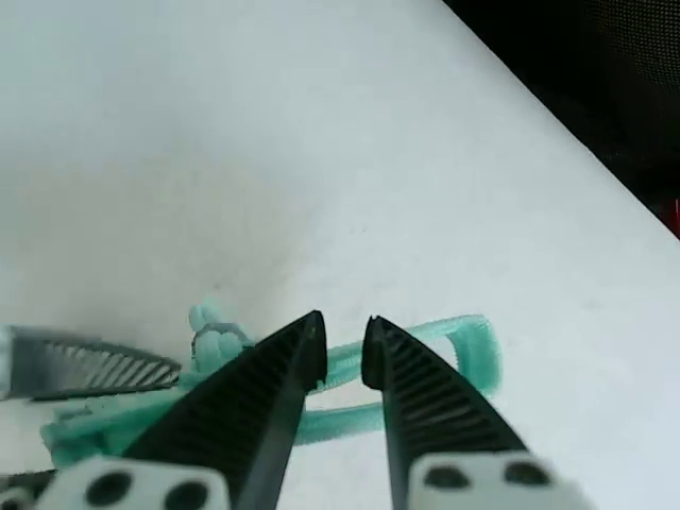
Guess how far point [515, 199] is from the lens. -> about 15.2 inches
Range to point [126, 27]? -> about 13.3 inches
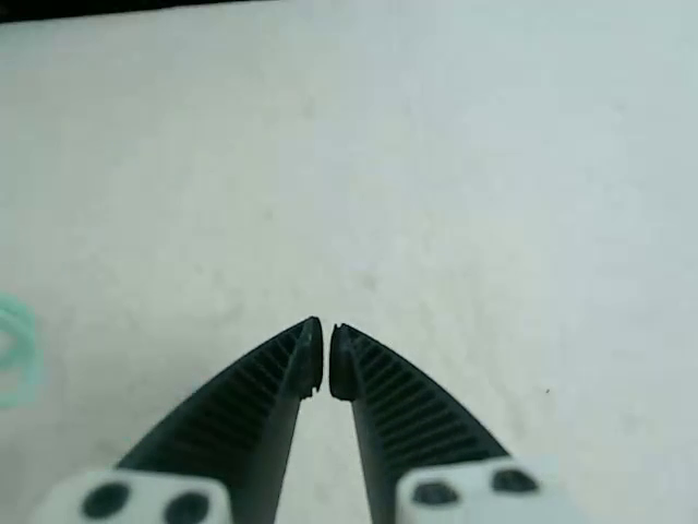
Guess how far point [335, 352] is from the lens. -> about 5.2 inches
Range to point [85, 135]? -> about 11.7 inches
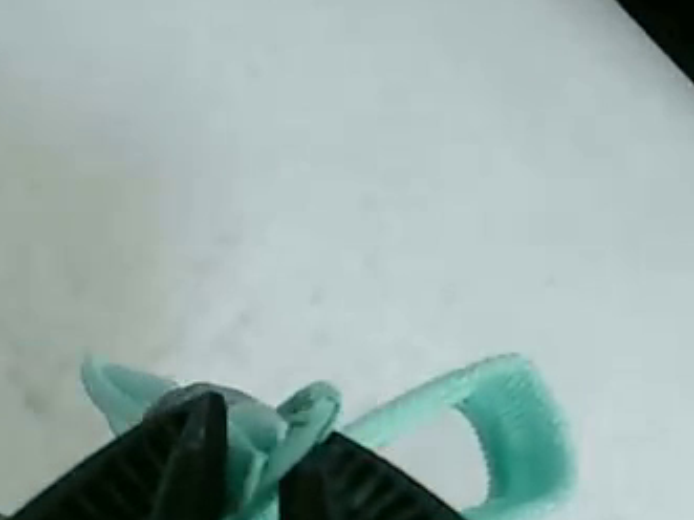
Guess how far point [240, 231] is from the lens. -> about 13.5 inches
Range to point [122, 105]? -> about 13.4 inches
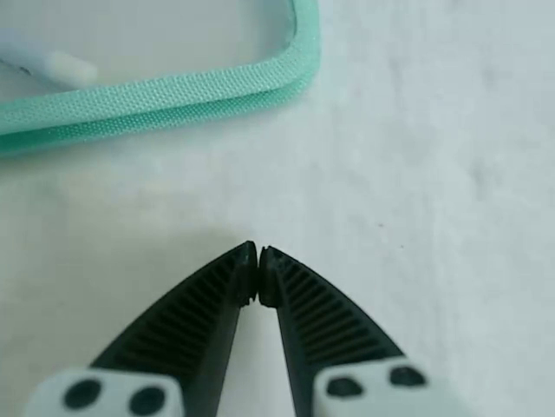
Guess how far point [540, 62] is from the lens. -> about 6.3 inches
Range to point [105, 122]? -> about 5.5 inches
